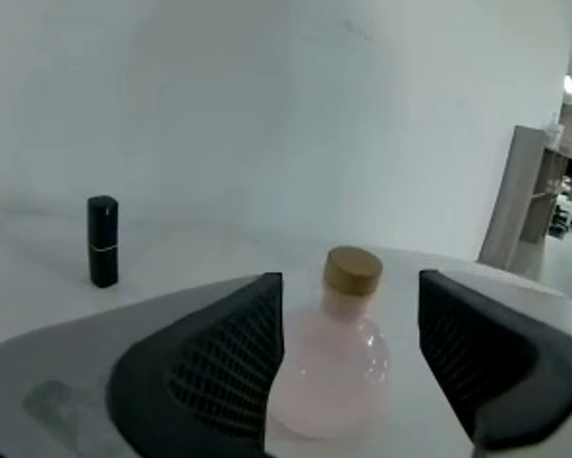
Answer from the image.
farther from camera (the bottle at (331, 358) vs pixel (157, 87)) - Pixel (157, 87)
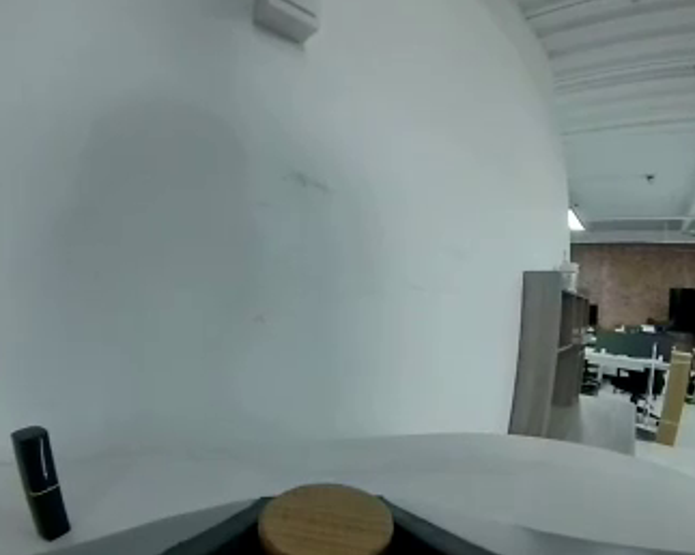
farther from camera (pixel (586, 194) vs pixel (224, 411)) - Pixel (586, 194)
